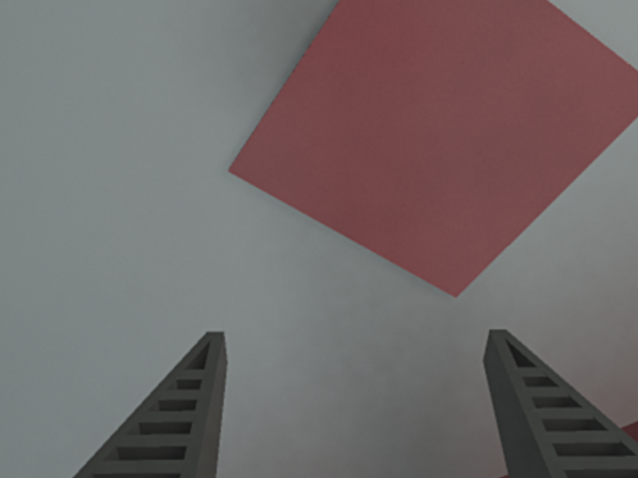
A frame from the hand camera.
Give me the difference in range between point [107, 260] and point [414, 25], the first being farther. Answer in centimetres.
~5.1 centimeters
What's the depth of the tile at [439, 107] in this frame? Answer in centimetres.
~20.7 centimeters
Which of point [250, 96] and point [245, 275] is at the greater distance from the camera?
Point [245, 275]
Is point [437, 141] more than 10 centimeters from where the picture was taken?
Yes
